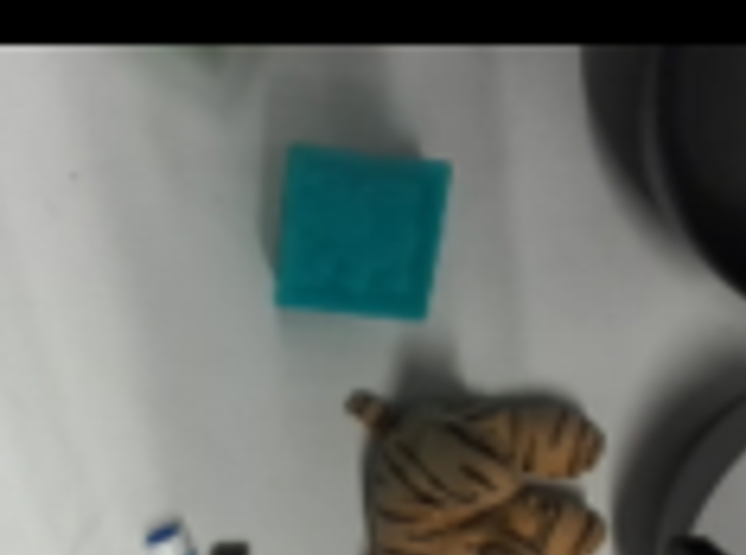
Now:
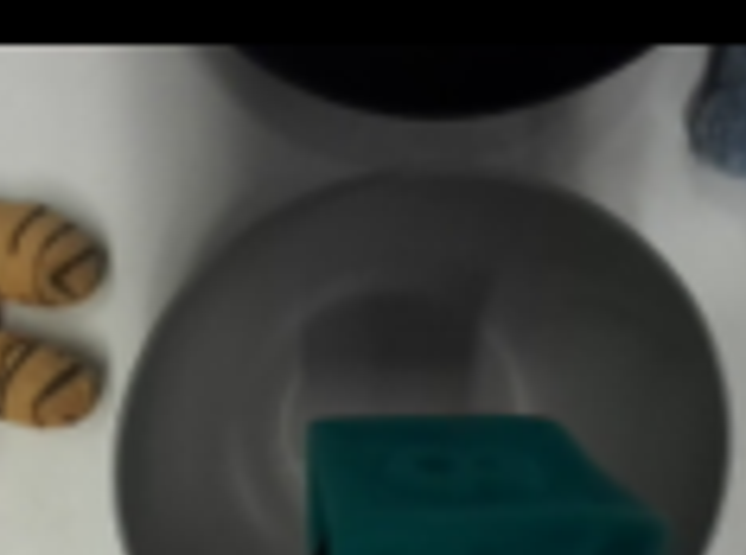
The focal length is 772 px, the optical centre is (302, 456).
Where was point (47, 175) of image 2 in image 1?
[539, 378]
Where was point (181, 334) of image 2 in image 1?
[702, 491]
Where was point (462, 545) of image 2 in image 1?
out of view
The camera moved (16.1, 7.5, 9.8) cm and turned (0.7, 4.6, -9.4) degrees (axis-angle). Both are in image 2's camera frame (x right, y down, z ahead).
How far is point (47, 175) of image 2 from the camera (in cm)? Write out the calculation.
In image 1: (539, 378)
Lens distortion: small
With the camera's turn undone = (539, 378) rotated by (-0.7, -4.6, 9.4) degrees = (481, 423)
Parallax in x = 481 - 47 = 434 px
Pixels from centre = 481 - 302 = 179 px
Depth = (focal length * move right - pixels from centre * move ahead) / parallax = (772 * 16.1 - 179 * 9.8) / 434 = (12429.2 - 1754.2) / 434 = 10675 / 434 = 24.6 cm
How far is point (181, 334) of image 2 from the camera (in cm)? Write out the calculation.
In image 1: (702, 491)
Lens distortion: small
With the camera's turn undone = (702, 491) rotated by (-0.7, -4.6, 9.4) degrees = (616, 557)
Parallax in x = 616 - 181 = 435 px
Pixels from centre = 616 - 302 = 314 px
Depth = (focal length * move right - pixels from centre * move ahead) / parallax = (772 * 16.1 - 314 * 9.8) / 435 = (12429.2 - 3077.2) / 435 = 9352 / 435 = 21.5 cm
